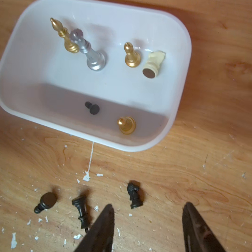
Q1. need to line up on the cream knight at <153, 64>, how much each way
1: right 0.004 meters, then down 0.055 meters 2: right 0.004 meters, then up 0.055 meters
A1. 2

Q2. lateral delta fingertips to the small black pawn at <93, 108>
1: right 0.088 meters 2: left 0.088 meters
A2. 2

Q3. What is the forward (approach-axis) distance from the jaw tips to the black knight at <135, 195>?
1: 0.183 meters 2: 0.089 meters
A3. 2

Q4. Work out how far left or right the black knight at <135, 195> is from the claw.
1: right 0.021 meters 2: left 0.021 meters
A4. 2

